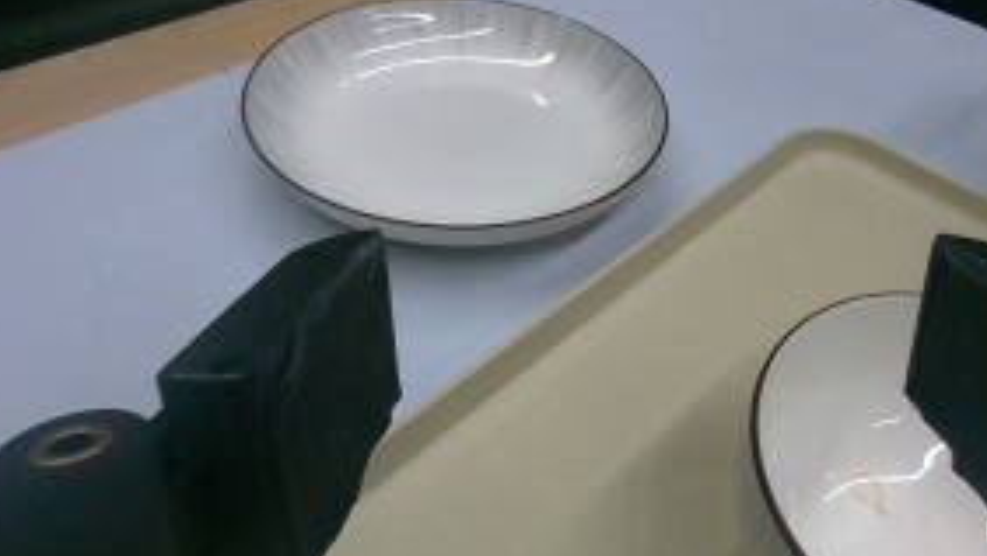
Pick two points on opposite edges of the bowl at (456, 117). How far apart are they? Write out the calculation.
Actual span ≈ 17.6 cm
Edge pixels: (246, 120), (666, 120)
Apparent span = 666 - 246 = 420 px
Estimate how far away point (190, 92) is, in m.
0.365
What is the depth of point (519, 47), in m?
0.391
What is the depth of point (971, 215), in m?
0.355
